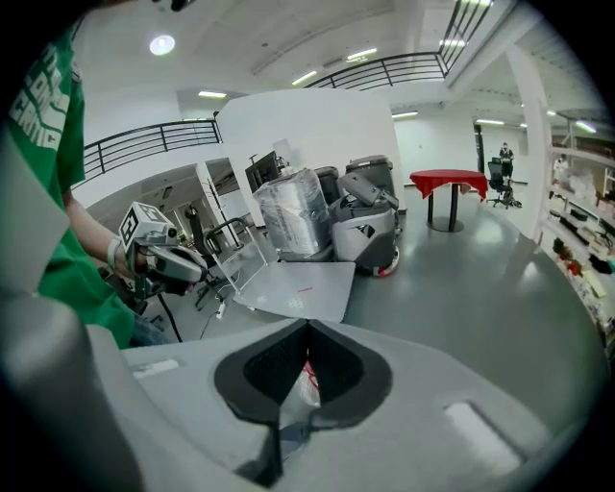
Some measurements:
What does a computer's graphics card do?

It processes and produces the images that are shown on the screen.

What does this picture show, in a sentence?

It shows a wide-angle view over a gripper's black fingers into a large white workshop-like room with a person in green, grey machines, a flat cart and a red-covered table.

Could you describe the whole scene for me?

This is a spacious indoor work area with white walls, a shiny grey floor and black railings along an upper level. A person in a green shirt stands at the left holding a device with a black-and-white patterned marker, near a flat cart, a plastic-wrapped item and some bulky grey machines. Farther back is a table with a red cloth, and cluttered shelves line the right side.

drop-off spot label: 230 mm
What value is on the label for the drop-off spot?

230 mm

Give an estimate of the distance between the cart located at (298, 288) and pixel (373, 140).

approx 2.44 m

